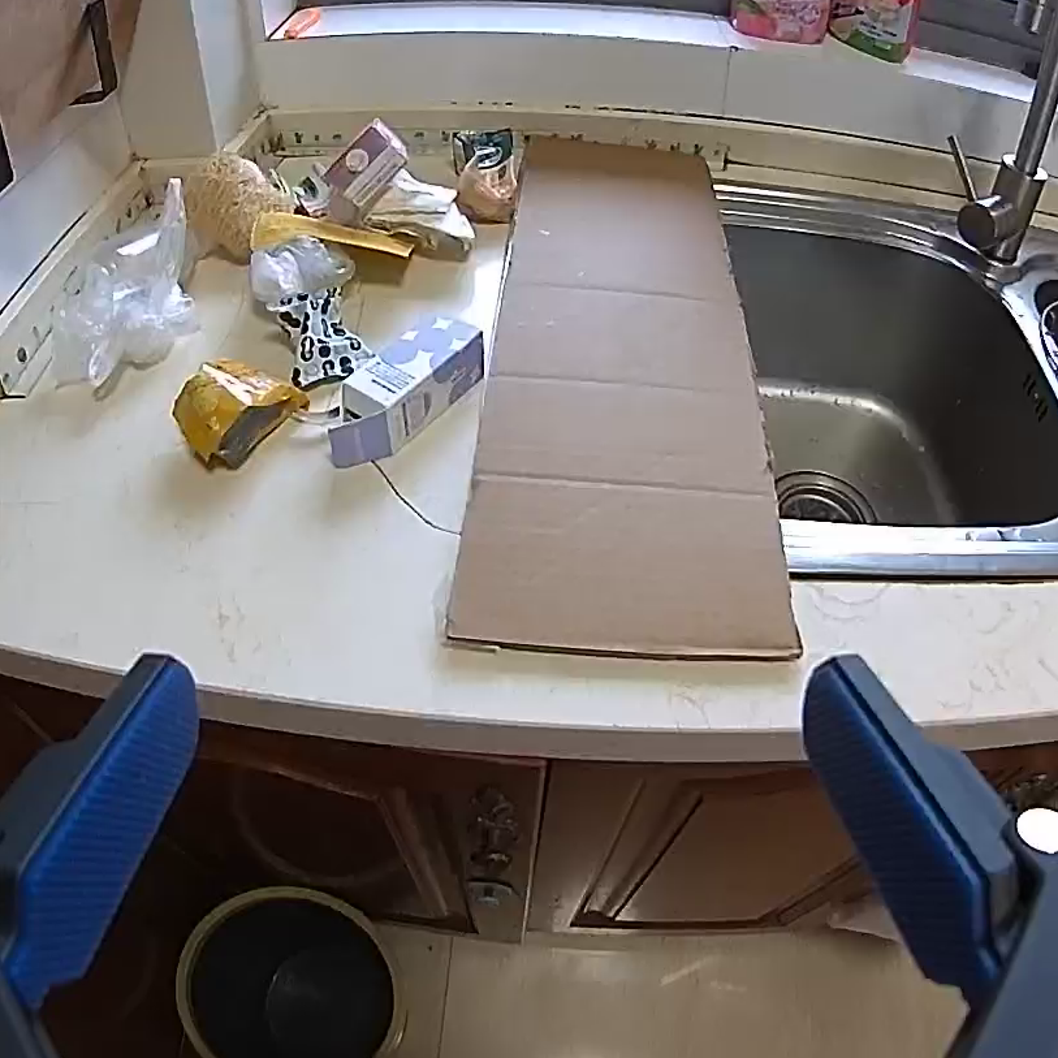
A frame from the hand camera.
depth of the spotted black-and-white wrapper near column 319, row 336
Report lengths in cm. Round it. 47 centimeters or so.
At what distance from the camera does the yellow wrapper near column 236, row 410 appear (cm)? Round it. About 40 centimeters.
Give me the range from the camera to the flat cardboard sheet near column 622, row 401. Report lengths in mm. Its depth is about 448 millimeters.
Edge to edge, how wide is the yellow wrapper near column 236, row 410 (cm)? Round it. I'd say 6 centimeters.
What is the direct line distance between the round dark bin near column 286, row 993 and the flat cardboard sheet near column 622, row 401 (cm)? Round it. Close to 84 centimeters.
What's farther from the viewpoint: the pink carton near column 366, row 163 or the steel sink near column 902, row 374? That's the steel sink.
